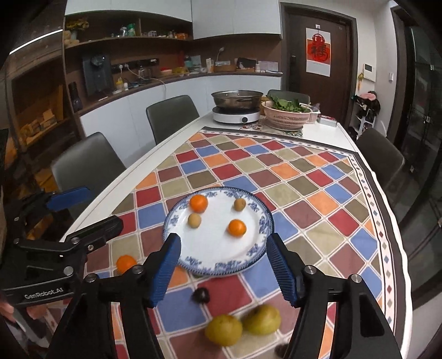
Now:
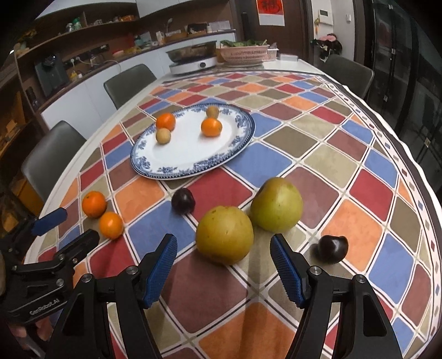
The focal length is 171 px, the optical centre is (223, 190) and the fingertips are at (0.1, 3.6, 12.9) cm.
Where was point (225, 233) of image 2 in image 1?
[224, 335]
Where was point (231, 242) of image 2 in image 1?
[226, 339]
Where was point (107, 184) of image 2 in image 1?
[138, 246]
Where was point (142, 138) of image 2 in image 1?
[175, 212]
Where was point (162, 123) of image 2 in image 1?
[196, 205]
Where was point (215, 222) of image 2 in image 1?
[219, 327]
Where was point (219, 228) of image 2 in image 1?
[221, 332]
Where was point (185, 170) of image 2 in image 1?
[207, 269]
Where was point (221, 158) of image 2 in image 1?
[237, 268]
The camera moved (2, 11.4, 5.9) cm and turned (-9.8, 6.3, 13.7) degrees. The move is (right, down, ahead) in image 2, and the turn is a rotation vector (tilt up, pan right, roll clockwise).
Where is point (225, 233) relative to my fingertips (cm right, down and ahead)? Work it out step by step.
Same point in image 1: (224, 335)
Lens distortion: too large to triangulate
Estimated depth ~ 11.9 cm
Right of the camera = (x - centre x) * depth / focal length = (225 - 223) * 11.9 / 171 = 0.1 cm
Down from the camera = (y - centre y) * depth / focal length = (233 - 190) * 11.9 / 171 = 3.0 cm
From the fingertips = (right, down, depth) - fingertips = (0.1, 3.0, 11.9) - (0.1, 3.6, 12.9) = (0.0, -0.6, -1.0) cm
Between the fingers? yes
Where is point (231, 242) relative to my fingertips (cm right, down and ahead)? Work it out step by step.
Same point in image 1: (226, 339)
Lens distortion: too large to triangulate
Estimated depth ~ 11.9 cm
Right of the camera ~ 0.6 cm
Down from the camera ~ 3.8 cm
From the fingertips = (right, down, depth) - fingertips = (0.6, 3.8, 11.9) - (0.1, 3.6, 12.9) = (0.5, 0.2, -1.0) cm
Between the fingers? yes
